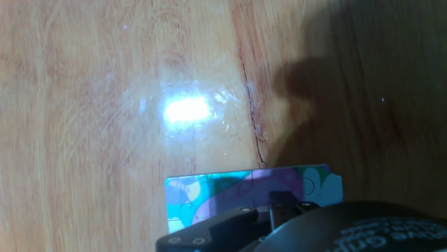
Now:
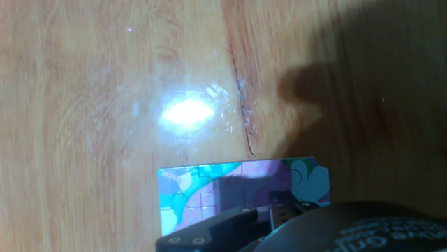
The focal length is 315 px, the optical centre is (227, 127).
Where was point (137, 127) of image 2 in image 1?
[143, 135]
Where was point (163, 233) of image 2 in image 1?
hidden
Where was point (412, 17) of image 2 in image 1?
[427, 19]
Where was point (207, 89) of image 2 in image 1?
[216, 96]
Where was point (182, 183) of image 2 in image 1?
[191, 193]
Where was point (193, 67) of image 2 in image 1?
[201, 72]
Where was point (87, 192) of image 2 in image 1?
[92, 203]
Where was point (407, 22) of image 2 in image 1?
[422, 25]
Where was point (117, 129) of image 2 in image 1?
[122, 137]
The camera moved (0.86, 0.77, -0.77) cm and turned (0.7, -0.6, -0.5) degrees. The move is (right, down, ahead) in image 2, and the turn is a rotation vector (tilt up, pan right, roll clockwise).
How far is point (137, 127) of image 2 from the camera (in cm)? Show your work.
Same point in image 1: (143, 135)
Lens distortion: small
Without the rotation = (143, 135) rotated by (-0.7, 0.6, 0.5) degrees = (146, 138)
Disparity in y = 138 - 127 = 11 px
Pixels from centre = 138 - 127 = 11 px
Depth = (focal length * move down - pixels from centre * move ahead) / disparity = (315 * 0.77 - 11 * (-0.77)) / 11 = (242.55 - (-8.47)) / 11 = 251.02 / 11 = 22.8 cm
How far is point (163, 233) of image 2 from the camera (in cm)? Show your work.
Same point in image 1: hidden, so can't triangulate
Depth by eye: about 22.9 cm
